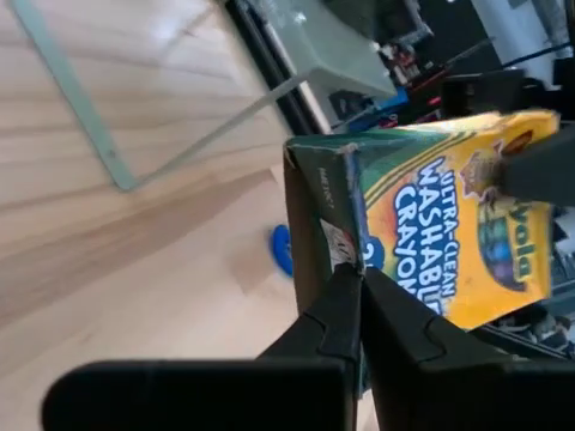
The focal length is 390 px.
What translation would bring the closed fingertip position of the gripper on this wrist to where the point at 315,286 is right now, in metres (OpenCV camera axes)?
(-0.012, 0.002, 0.010)

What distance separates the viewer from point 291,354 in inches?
2.39

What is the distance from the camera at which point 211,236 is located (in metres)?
0.313

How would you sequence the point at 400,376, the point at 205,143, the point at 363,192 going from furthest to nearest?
the point at 205,143
the point at 363,192
the point at 400,376

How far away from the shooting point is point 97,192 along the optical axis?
0.246 metres

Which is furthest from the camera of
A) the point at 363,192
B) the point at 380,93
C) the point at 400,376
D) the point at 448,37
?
the point at 448,37

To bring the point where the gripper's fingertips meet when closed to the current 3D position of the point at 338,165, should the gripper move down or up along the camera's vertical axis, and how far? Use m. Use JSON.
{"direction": "up", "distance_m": 0.033}

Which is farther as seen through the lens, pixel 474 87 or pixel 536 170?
pixel 474 87

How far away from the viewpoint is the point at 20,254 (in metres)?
0.195

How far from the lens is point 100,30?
0.311 m

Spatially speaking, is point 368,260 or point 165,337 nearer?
point 368,260

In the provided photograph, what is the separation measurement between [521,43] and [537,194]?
429.8 centimetres

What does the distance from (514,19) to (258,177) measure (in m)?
4.157

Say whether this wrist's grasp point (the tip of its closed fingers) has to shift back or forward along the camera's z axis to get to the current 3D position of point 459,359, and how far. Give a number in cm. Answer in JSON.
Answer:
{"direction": "back", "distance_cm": 5.2}

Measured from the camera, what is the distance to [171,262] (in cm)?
26.9

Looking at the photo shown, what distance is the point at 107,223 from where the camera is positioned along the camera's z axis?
242 millimetres

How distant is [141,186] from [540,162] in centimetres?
23.5

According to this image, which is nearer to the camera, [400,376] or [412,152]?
[400,376]

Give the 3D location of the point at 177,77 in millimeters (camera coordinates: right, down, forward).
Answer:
(-101, -129, 372)

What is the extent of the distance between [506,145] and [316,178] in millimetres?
64

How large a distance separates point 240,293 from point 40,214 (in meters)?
0.148

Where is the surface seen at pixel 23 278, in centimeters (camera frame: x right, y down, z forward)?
(-12.2, 2.9, 19.2)

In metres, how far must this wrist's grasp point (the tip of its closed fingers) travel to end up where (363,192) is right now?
0.027

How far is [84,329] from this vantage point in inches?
8.01

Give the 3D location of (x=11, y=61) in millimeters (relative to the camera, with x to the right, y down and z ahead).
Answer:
(-157, -88, 237)

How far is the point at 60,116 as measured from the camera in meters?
0.248

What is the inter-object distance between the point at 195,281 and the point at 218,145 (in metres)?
0.152
